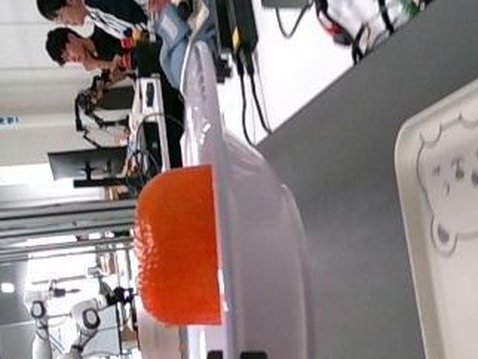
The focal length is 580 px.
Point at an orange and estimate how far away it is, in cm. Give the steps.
Location: (174, 244)
Edges: (170, 169), (181, 323)
Span in the image = sqrt((181 - 170)^2 + (323 - 169)^2) = 154 px
True span ≈ 5.7 cm
Distance = focal length * true span / span in the image = 580 * 5.7 / 154 = 21.5 cm
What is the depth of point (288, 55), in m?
0.778
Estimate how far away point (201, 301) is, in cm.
20.4
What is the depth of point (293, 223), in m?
0.187
